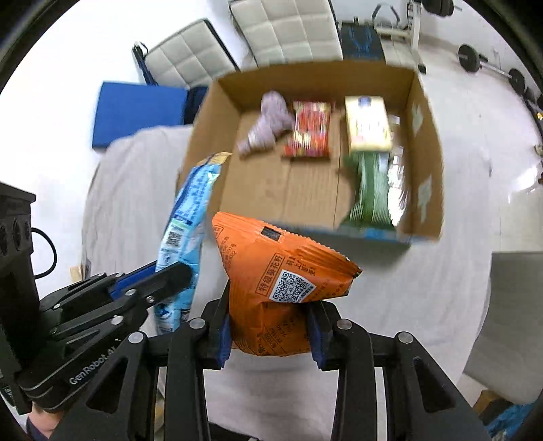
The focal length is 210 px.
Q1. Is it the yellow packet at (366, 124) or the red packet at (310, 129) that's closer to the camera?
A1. the yellow packet

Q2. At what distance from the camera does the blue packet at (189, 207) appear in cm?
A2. approx. 14.0 cm

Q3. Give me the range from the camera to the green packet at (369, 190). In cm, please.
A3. approx. 24.0 cm

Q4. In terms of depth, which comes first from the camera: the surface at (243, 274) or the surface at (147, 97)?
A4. the surface at (243, 274)

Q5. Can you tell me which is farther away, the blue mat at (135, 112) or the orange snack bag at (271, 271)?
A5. the blue mat

